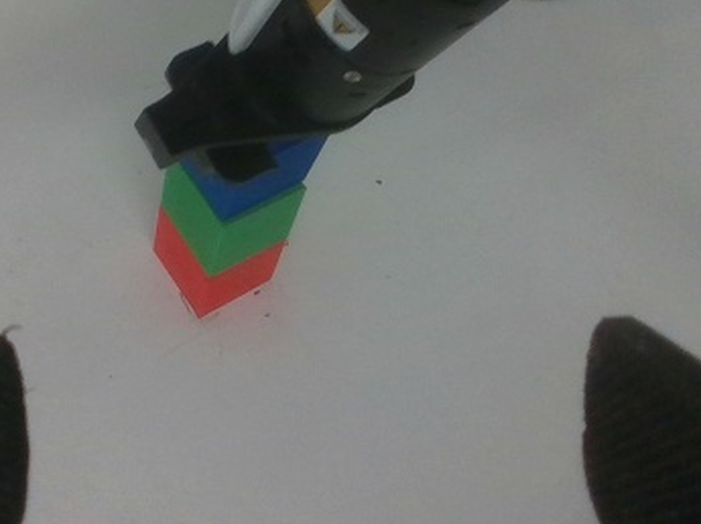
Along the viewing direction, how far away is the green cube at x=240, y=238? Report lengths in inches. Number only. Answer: 18.0
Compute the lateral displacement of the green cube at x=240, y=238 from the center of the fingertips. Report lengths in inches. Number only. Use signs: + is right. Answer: -0.8
